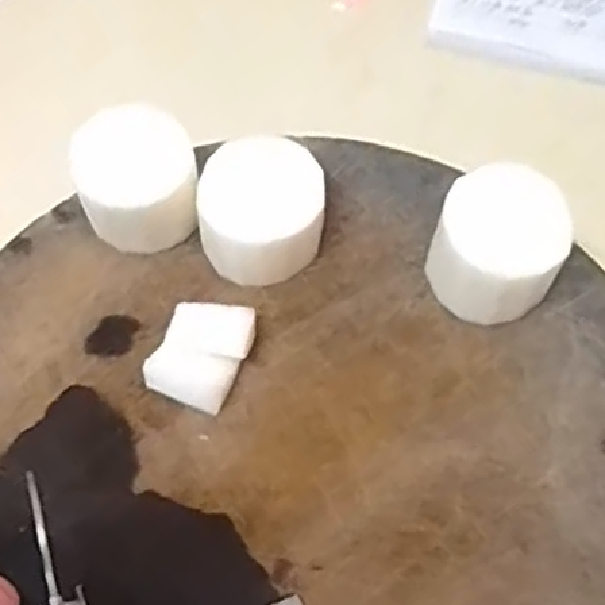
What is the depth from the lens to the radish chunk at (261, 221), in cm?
34.0
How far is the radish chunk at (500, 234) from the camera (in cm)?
32.8
